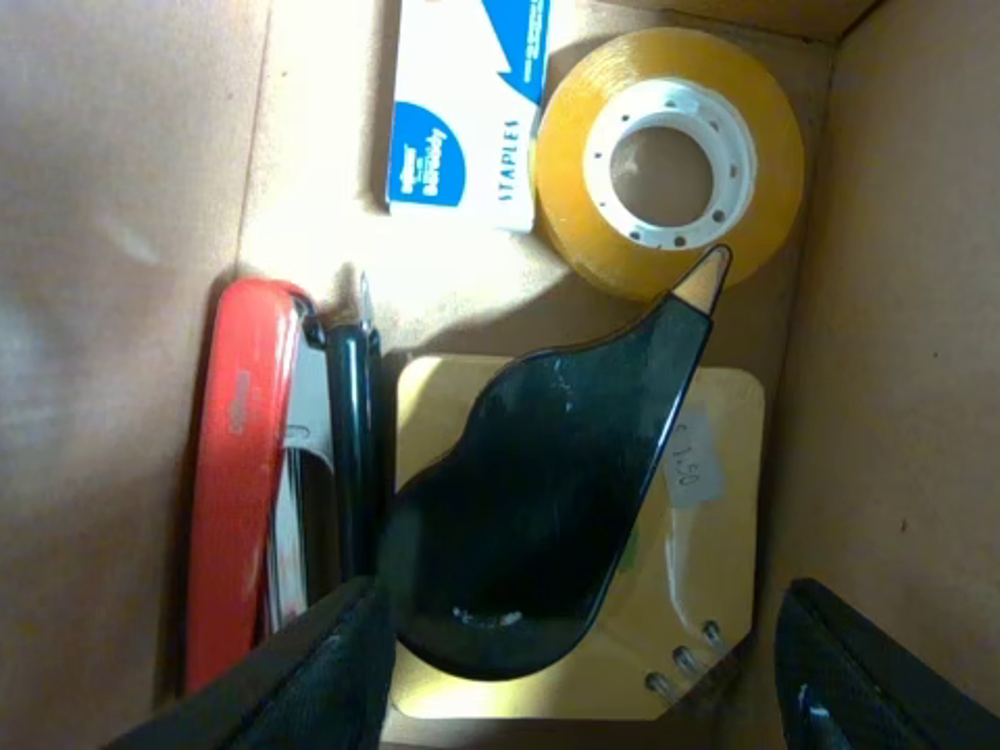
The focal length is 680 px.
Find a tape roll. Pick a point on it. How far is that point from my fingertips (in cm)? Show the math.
Where the fingertips would meet: pixel (574, 615), depth ≈ 9.5 cm
Tape roll: pixel (665, 80), depth ≈ 13.8 cm
Forward = object depth - fingertip depth = 13.8 - 9.5 = 4.3 cm
Right of the fingertips ≈ 1.8 cm
Down from the fingertips ≈ -9.4 cm
Distance = sqrt(forward^2 + right^2 + down^2) = sqrt(4.3^2 + 1.8^2 + (-9.4)^2) = 10.5 cm
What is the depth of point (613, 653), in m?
0.149
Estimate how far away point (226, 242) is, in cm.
14.6
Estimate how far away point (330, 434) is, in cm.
14.0
